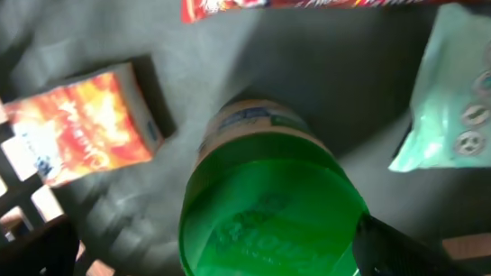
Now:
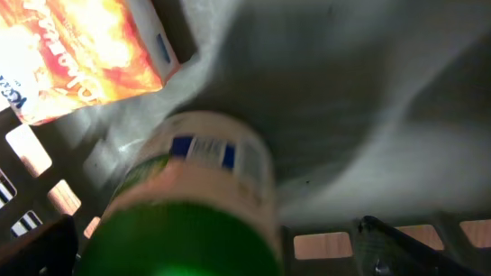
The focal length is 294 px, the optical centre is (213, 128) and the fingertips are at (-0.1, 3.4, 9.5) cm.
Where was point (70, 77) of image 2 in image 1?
[86, 152]
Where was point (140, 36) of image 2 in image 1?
[136, 125]
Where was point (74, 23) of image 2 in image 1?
[92, 118]
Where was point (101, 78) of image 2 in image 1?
[108, 153]
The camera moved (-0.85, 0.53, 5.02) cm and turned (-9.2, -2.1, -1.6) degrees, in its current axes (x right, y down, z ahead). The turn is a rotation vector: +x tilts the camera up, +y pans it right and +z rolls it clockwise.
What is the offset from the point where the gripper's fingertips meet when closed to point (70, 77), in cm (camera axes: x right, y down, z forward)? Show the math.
Same point in image 1: (86, 152)
Lens distortion: small
With the camera's turn undone = (86, 152) rotated by (9.2, 2.1, 1.6) degrees = (99, 101)
Parallax in x = 99 - 70 = 29 px
Pixels from centre = 99 - 213 = -114 px
Depth = (focal length × move right - pixels from centre × move ahead) / parallax = (294 × (-0.85) - (-114) × 5.02) / 29 = (-249.9 - (-572.28)) / 29 = 322.38 / 29 = 11.1 cm
Right of the camera = (x - centre x) × depth / focal length = (70 - 213) × 11.1 / 294 = -5.4 cm
Down from the camera = (y - centre y) × depth / focal length = (77 - 128) × 11.1 / 294 = -1.9 cm
Offset = (right, down, depth) - fingertips = (-5.4, -1.9, 11.1) - (-0.1, 3.4, 9.5) = (-5.3, -5.3, 1.6) cm
Would closing now pinch that exact spot? no
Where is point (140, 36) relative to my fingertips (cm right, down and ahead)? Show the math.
Same point in image 1: (136, 125)
Lens distortion: small
With the camera's turn undone = (136, 125) rotated by (9.2, 2.1, 1.6) degrees = (147, 76)
Parallax in y = 76 - 36 = 40 px
Pixels from centre = 76 - 128 = -52 px
Depth = (focal length × move down - pixels from centre × move ahead) / parallax = (294 × 0.53 - (-52) × 5.02) / 40 = (155.82 - (-261.04)) / 40 = 416.86 / 40 = 10.4 cm
Right of the camera = (x - centre x) × depth / focal length = (140 - 213) × 10.4 / 294 = -2.6 cm
Down from the camera = (y - centre y) × depth / focal length = (36 - 128) × 10.4 / 294 = -3.3 cm
Offset = (right, down, depth) - fingertips = (-2.6, -3.3, 10.4) - (-0.1, 3.4, 9.5) = (-2.5, -6.7, 0.9) cm
Would closing now pinch that exact spot? no
